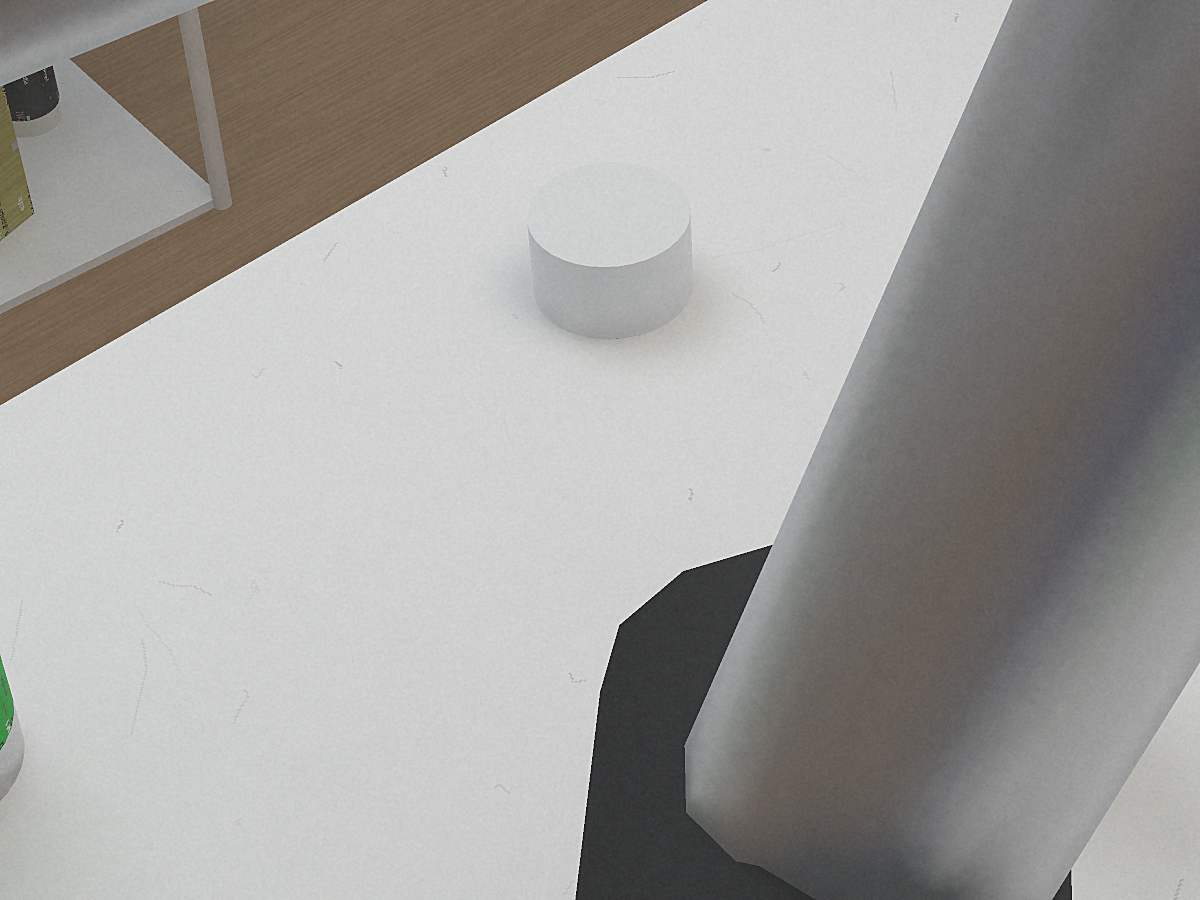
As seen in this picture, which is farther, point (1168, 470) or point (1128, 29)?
point (1168, 470)

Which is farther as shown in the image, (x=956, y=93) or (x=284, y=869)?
(x=956, y=93)

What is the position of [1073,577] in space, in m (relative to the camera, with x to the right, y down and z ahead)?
(0.073, 0.020, 0.447)

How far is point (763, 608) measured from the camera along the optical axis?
506 millimetres

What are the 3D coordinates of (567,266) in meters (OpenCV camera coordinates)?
(-0.009, -0.053, 0.844)

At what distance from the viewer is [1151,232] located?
1.318ft

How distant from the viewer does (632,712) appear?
0.57 meters

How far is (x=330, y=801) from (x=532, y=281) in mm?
198

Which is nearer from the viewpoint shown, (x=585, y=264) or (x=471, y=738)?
(x=471, y=738)

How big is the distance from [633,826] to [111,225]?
1559mm

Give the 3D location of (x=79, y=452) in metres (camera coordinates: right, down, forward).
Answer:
(-0.150, 0.001, 0.837)

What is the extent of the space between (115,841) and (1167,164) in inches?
16.41

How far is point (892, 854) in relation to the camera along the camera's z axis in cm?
49.9

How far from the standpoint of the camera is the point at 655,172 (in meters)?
0.87

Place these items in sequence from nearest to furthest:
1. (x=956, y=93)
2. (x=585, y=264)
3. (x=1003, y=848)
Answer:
1. (x=1003, y=848)
2. (x=585, y=264)
3. (x=956, y=93)

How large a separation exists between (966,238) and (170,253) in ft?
5.40

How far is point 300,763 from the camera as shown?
749 millimetres

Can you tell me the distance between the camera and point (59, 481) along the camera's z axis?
32.62 inches

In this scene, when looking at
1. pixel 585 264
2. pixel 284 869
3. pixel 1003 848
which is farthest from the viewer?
pixel 585 264

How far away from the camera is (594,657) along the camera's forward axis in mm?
770

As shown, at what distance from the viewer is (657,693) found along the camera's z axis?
56.6cm

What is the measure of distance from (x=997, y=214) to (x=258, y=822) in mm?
368

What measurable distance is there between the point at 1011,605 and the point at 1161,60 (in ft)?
0.33
